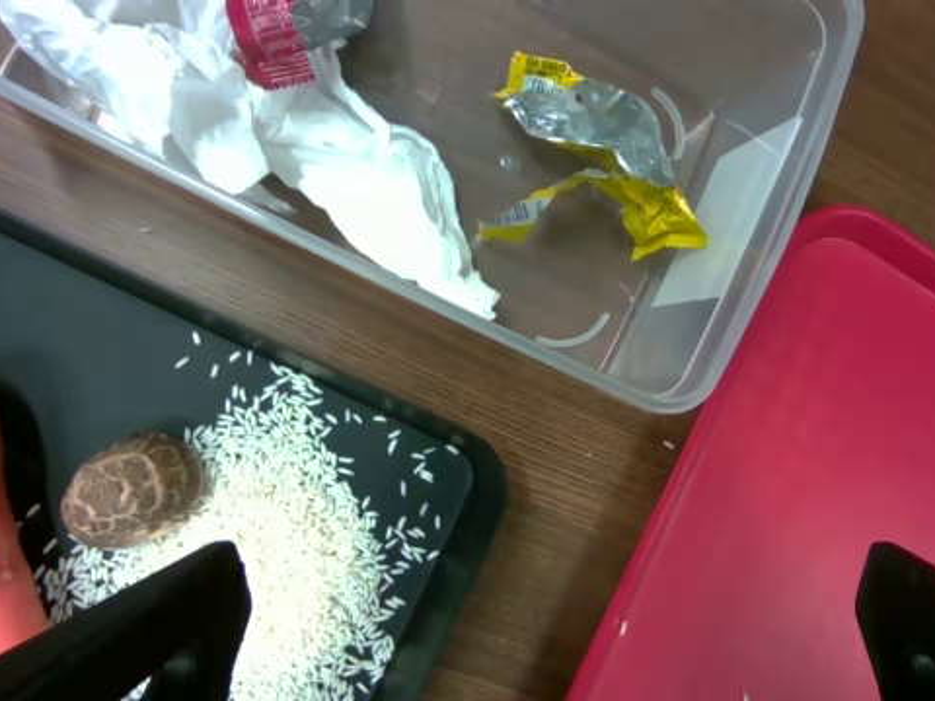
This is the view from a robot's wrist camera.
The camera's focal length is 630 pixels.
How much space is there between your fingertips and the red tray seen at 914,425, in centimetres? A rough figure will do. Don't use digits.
thirty-two centimetres

